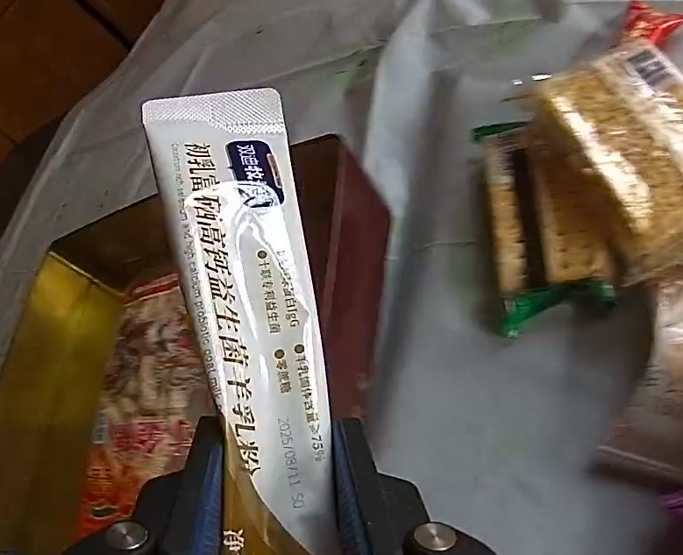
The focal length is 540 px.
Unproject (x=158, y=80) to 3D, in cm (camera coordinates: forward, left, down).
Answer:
(54.0, 19.6, -21.9)

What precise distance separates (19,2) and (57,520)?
3.600ft

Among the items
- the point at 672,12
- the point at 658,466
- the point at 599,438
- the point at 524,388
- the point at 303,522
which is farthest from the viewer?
the point at 672,12

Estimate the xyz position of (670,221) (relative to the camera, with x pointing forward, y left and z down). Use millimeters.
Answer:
(176, -125, -21)

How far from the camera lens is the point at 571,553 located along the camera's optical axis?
6.49 inches

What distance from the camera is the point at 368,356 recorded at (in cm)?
24.1

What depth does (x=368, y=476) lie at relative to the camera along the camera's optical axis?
94 millimetres

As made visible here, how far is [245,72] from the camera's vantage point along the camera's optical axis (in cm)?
44.8

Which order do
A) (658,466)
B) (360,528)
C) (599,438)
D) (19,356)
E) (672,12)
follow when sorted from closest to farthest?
1. (360,528)
2. (658,466)
3. (599,438)
4. (672,12)
5. (19,356)

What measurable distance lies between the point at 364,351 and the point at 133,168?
346 mm

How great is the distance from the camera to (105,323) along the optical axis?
38.3 centimetres

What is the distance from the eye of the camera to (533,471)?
188mm

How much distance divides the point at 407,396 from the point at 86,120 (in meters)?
0.598

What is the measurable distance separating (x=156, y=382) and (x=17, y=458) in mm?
159

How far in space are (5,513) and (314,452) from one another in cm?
34.3

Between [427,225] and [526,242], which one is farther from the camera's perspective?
[427,225]

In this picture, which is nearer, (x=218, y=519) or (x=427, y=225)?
(x=218, y=519)

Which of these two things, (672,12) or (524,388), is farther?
(672,12)

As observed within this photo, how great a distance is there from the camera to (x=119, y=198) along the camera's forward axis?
46.8 centimetres

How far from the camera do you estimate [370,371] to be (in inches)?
9.49

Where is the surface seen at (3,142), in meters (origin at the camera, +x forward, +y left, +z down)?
(0.910, 0.673, -0.281)

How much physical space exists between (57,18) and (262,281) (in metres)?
1.214

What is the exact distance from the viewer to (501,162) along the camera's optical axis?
0.243 metres
